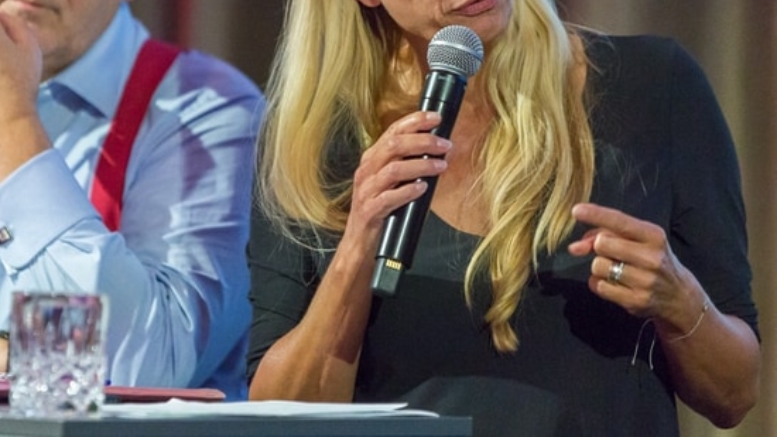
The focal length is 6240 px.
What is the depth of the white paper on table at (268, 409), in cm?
419.5
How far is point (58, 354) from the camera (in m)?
4.129
